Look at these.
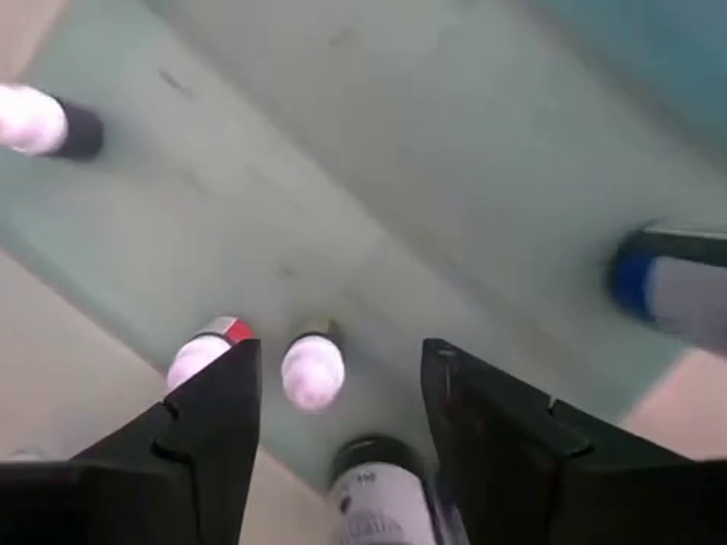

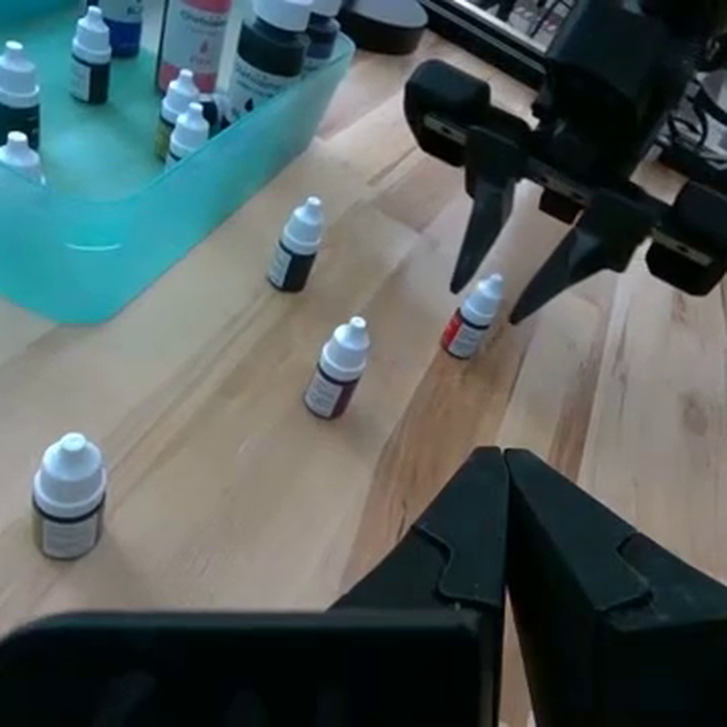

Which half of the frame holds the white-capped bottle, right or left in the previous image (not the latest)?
left
